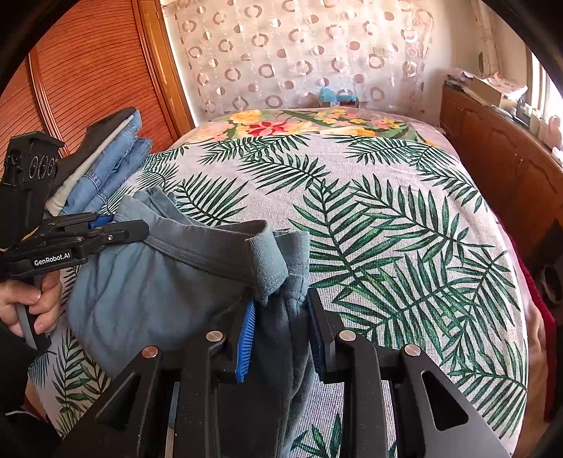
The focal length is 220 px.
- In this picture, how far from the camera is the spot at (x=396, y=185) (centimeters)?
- 20.3 centimeters, roughly.
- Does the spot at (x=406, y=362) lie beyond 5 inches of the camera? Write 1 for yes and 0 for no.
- 0
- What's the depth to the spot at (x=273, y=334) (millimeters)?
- Maybe 115 millimeters.
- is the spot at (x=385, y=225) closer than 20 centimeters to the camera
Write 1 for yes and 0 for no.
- 1
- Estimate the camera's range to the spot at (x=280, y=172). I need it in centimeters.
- It's roughly 24.8 centimeters from the lens.
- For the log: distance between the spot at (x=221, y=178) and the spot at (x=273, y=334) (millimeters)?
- Around 208 millimeters.
